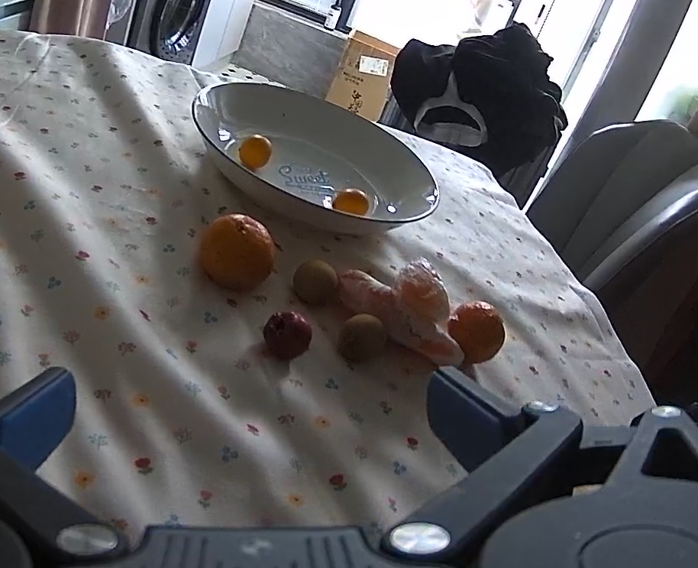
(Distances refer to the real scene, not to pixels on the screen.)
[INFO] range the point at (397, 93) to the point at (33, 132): 108 centimetres
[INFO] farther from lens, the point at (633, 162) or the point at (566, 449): The point at (633, 162)
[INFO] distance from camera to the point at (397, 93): 131 centimetres
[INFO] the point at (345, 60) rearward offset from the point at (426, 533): 236 centimetres
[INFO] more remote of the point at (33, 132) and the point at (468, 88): The point at (468, 88)
